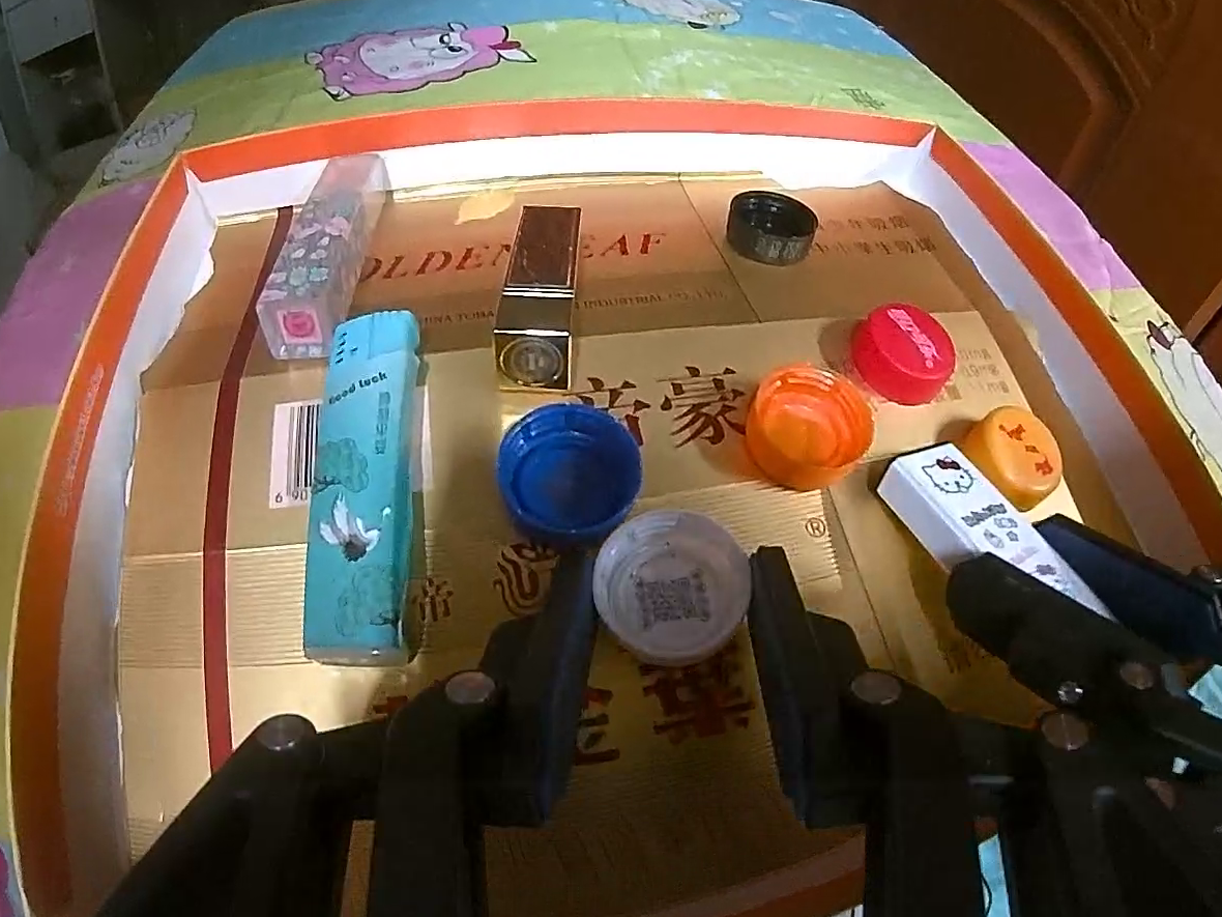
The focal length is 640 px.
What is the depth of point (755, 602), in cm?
10.8
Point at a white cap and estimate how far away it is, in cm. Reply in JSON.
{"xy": [668, 577], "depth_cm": 12.3}
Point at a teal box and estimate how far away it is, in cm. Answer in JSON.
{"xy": [357, 564], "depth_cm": 11.0}
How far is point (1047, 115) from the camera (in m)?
0.577
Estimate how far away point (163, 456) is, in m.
0.123
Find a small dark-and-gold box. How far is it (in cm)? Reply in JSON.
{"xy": [535, 302], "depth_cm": 14.7}
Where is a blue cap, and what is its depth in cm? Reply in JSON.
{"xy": [570, 465], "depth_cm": 13.7}
